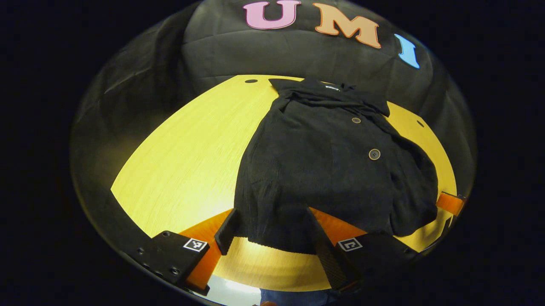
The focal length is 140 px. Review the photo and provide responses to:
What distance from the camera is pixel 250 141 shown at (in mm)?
221

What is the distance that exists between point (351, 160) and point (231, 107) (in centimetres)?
29.8

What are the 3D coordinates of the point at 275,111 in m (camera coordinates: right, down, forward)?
(0.005, -0.103, 0.271)

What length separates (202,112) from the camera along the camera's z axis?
29.9cm

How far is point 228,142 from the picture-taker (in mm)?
225

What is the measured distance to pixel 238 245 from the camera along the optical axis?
0.386 ft

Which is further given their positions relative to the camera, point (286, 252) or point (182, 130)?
point (182, 130)

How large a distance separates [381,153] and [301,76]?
0.605 meters

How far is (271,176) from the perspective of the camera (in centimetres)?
17.0

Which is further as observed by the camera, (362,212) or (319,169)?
(319,169)

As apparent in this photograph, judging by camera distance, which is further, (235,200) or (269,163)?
(269,163)

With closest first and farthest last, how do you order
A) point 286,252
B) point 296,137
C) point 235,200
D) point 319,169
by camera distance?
point 286,252 < point 235,200 < point 319,169 < point 296,137

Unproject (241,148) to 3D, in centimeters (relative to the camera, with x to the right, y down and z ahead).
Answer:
(-5.1, -1.1, 21.4)

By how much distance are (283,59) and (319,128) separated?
0.576m

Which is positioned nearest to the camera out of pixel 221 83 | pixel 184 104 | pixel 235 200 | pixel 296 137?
pixel 235 200

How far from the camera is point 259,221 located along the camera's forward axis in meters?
0.133

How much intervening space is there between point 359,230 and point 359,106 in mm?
334

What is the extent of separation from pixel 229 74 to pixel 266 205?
2.713 ft

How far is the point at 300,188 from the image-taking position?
158mm

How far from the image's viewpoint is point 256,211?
0.463ft

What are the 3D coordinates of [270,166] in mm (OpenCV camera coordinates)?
(-3, 18, 183)

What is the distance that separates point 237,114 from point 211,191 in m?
0.206

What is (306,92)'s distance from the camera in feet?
1.017
